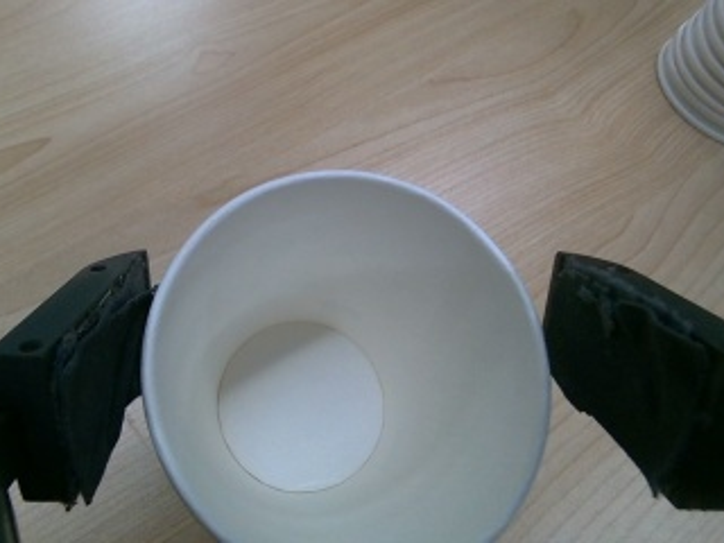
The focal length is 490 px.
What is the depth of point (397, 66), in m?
0.217
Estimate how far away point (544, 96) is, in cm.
22.0
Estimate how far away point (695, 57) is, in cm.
21.3
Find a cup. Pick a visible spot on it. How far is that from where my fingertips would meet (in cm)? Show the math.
Where the fingertips would meet: pixel (342, 280), depth ≈ 11.2 cm
Cup: pixel (347, 365), depth ≈ 14.3 cm
Forward = object depth − fingertip depth = 14.3 − 11.2 = 3.1 cm
Right of the fingertips ≈ 0.4 cm
Down from the fingertips ≈ 2.5 cm
Total distance = √(forward² + right² + down²) = √(3.1² + 0.4² + 2.5²) = 4.0 cm
